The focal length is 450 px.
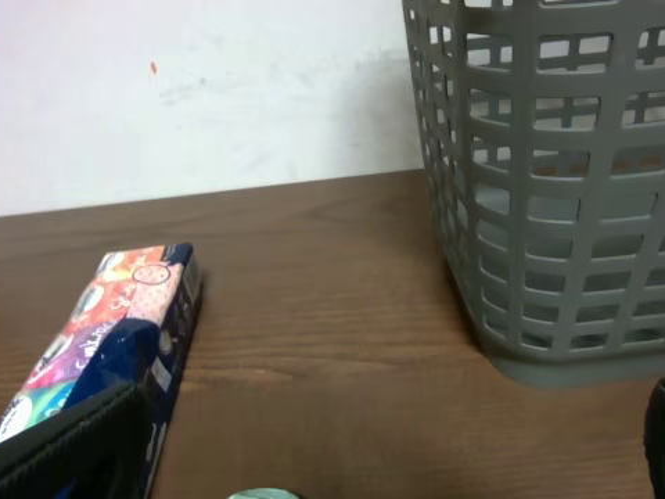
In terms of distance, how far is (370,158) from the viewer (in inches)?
23.91

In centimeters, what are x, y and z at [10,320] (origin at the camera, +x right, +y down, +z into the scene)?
(-29.5, 6.6, 43.0)

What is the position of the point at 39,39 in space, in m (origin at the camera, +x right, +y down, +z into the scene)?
(-0.331, -0.238, 0.528)

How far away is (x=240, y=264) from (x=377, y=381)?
21.1 cm

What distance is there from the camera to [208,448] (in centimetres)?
28.4

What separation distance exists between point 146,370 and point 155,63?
0.40m

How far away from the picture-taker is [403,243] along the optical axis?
1.498 feet

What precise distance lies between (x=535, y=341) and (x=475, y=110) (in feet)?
0.46

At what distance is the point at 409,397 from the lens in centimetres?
29.5

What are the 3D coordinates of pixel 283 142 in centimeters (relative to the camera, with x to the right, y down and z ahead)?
(-6.3, -14.0, 59.5)

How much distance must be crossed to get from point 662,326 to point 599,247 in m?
0.09

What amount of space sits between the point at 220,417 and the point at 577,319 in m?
0.23

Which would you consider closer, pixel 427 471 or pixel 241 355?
pixel 427 471

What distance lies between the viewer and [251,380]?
32.8 centimetres

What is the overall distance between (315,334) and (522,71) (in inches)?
9.84

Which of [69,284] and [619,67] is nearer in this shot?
[619,67]

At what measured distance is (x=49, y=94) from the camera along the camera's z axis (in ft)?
1.84

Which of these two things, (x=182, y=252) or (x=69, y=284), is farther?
(x=69, y=284)

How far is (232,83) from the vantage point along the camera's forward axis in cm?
55.5

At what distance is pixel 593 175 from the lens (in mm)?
180

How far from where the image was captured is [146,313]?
31.8cm

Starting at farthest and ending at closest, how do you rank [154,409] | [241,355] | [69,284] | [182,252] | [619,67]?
[69,284]
[182,252]
[241,355]
[154,409]
[619,67]

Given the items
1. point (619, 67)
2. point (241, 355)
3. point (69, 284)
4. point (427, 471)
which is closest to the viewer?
point (619, 67)
